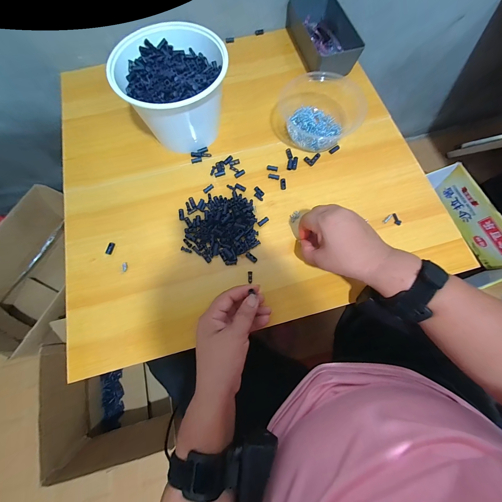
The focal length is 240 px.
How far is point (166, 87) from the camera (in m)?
0.33
